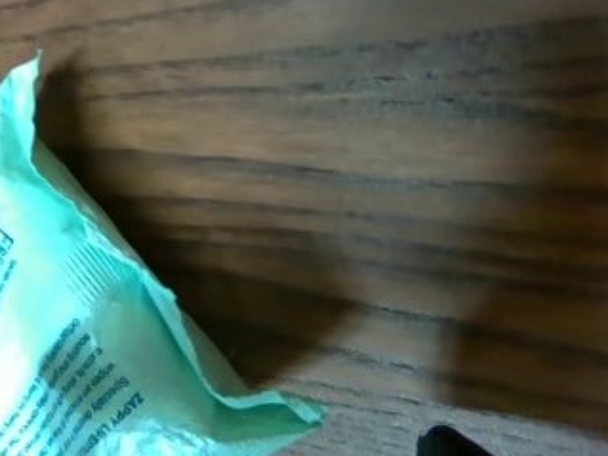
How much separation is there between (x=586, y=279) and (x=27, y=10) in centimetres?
10.7

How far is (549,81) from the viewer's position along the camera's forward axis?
9.3 cm

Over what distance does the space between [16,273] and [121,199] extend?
0.99 inches

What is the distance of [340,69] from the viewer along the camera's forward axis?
0.329 ft

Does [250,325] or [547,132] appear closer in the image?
[547,132]

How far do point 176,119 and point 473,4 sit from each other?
5.1 centimetres

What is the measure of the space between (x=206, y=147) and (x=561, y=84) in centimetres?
5.6

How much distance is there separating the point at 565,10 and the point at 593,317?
1.77 inches

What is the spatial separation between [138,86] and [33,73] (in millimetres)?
19

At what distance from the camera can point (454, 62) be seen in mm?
96

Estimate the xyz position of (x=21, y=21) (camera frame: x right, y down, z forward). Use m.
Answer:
(-0.055, -0.040, 0.113)

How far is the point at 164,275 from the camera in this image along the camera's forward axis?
4.71 inches

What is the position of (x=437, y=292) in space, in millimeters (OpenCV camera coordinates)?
(21, 11, 106)

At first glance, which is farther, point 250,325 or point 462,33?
point 250,325

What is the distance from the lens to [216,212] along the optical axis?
113mm

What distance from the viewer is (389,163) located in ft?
0.336

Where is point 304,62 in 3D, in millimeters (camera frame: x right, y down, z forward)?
(0, -27, 102)

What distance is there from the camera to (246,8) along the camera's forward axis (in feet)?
0.333

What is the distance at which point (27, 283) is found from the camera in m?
0.102

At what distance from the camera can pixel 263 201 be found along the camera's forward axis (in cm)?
11.0
